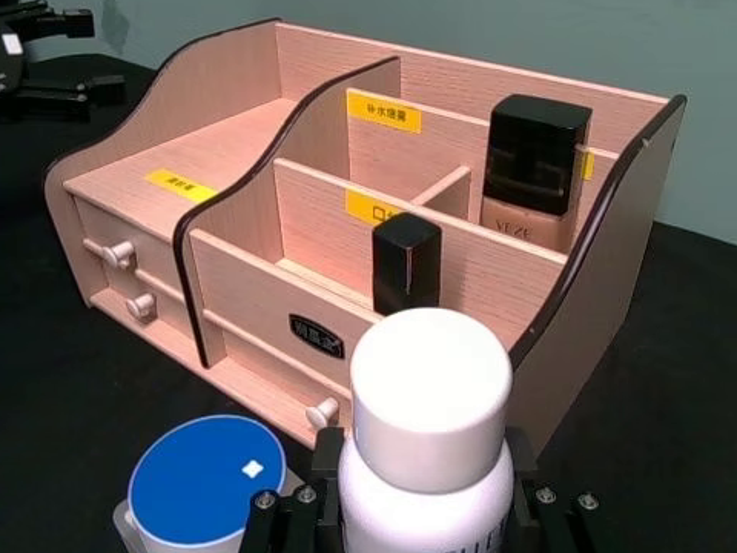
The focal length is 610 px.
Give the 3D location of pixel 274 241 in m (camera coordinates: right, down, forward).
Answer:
(-0.051, -0.019, 0.329)

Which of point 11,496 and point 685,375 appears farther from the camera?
point 685,375

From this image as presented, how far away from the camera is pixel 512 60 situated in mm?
477

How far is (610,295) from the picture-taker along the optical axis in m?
0.289

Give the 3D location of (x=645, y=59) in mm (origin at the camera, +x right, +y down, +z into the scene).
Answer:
(196, -154, 413)

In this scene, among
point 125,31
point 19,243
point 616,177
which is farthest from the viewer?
point 125,31

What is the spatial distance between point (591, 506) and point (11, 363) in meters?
0.323

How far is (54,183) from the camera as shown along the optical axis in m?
0.336

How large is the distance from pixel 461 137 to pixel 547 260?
9.7cm

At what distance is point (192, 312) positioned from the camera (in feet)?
0.999

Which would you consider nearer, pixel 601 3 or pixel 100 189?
pixel 100 189

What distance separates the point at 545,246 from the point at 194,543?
7.01 inches

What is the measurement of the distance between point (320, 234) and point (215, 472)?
0.443 ft

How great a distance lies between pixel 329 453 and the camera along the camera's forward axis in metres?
0.150

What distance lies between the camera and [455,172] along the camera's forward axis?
30.1 cm

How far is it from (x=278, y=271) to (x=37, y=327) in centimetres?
19.8

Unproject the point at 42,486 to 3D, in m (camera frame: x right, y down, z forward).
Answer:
(-0.145, 0.094, 0.277)

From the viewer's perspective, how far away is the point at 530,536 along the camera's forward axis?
13.6cm

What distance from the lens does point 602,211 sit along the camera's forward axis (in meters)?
0.222

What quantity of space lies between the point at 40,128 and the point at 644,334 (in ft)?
1.969

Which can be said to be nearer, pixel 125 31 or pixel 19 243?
pixel 19 243

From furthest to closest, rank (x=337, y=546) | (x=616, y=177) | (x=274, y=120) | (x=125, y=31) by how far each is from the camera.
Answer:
(x=125, y=31) > (x=274, y=120) > (x=616, y=177) > (x=337, y=546)

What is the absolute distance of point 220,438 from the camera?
228mm
